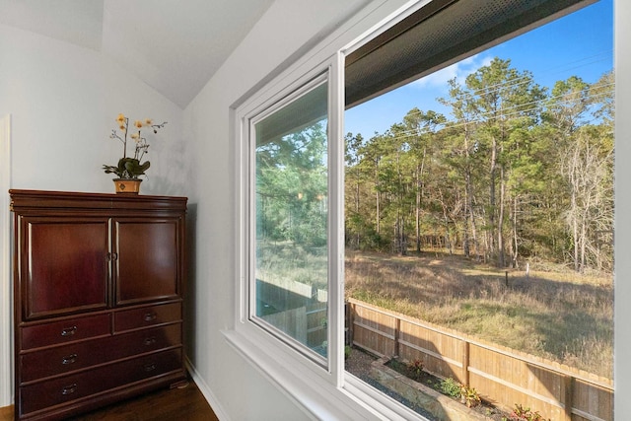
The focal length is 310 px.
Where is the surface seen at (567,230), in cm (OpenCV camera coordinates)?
(57, 4, 70)

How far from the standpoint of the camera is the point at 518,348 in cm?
78

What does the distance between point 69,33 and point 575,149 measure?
3134 mm

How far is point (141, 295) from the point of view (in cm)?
221

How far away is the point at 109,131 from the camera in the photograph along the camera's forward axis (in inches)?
102

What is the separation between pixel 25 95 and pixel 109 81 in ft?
1.87

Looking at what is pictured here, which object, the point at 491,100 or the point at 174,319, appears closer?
the point at 491,100

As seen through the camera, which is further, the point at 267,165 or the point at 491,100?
the point at 267,165

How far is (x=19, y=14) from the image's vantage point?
83.3 inches

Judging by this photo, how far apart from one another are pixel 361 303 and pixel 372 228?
1.03 feet

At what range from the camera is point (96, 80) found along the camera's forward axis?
253cm

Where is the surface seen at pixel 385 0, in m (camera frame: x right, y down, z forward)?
(0.23, -0.67, 0.99)

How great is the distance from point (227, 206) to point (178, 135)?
1298 millimetres

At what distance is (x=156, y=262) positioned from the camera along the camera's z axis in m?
2.28

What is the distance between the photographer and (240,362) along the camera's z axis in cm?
180

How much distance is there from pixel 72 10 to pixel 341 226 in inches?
93.6

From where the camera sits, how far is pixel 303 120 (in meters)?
1.53

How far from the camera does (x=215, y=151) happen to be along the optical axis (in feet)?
7.19

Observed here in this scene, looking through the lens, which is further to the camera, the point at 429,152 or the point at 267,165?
the point at 267,165

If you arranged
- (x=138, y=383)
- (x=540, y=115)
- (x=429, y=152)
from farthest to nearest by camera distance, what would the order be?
(x=138, y=383), (x=429, y=152), (x=540, y=115)

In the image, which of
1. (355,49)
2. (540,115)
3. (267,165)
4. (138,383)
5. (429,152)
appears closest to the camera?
(540,115)

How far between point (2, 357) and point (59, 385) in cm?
70

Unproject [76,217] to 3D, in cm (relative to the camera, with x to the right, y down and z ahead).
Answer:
(-153, 4, 197)
